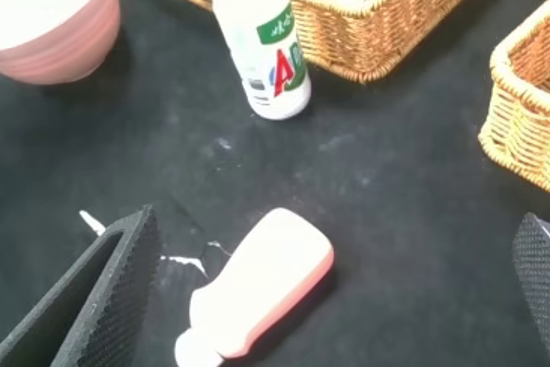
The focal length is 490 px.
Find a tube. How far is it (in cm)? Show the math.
Location: (259, 294)
Opposite edges: (177, 363), (313, 227)
Apparent span = sqrt((313 - 177)^2 + (363 - 227)^2) = 192 px
Physical span ≈ 11.6 cm
Depth = focal length * physical span / apparent span = 490 * 11.6 / 192 = 29.6 cm
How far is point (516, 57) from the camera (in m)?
0.294
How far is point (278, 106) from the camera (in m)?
0.376
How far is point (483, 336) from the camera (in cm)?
27.7
